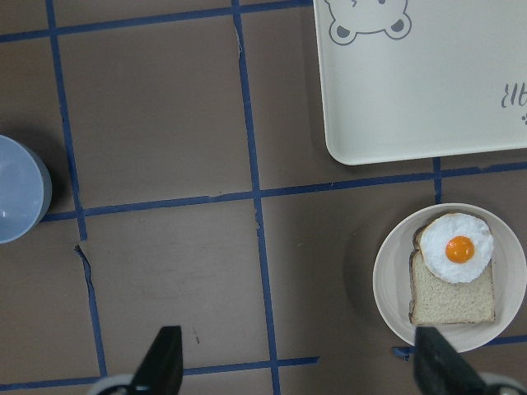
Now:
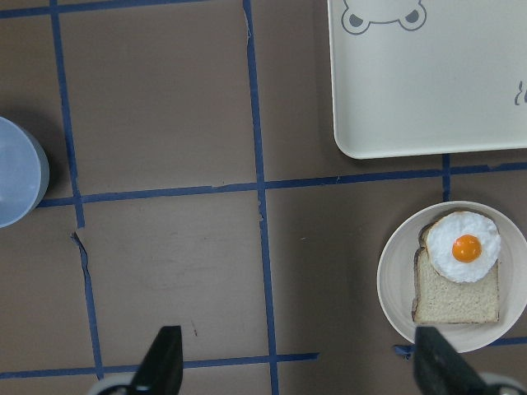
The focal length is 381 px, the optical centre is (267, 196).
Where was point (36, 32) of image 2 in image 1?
[36, 54]
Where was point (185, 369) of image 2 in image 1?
[186, 376]
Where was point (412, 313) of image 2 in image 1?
[409, 314]
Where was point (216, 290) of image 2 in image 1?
[217, 297]
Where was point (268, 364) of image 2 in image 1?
[269, 369]
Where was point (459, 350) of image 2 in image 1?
[458, 350]
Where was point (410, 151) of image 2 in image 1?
[401, 156]
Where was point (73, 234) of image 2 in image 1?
[76, 246]
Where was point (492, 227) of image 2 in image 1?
[485, 228]
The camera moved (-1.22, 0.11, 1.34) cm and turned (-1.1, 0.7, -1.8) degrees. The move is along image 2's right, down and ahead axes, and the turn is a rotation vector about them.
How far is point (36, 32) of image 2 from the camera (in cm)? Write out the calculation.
Same point in image 1: (36, 54)
Lens distortion: small
Without the rotation = (36, 54) rotated by (1.1, -0.7, 1.8) degrees = (33, 37)
Parallax in y = 37 - 32 = 5 px, too small to triangulate
Estimated depth ~ 48.3 cm
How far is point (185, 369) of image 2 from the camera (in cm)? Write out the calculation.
Same point in image 1: (186, 376)
Lens distortion: small
Without the rotation = (186, 376) rotated by (1.1, -0.7, 1.8) degrees = (176, 365)
Parallax in x = 176 - 185 = -9 px, too small to triangulate
Estimated depth ~ 53.1 cm
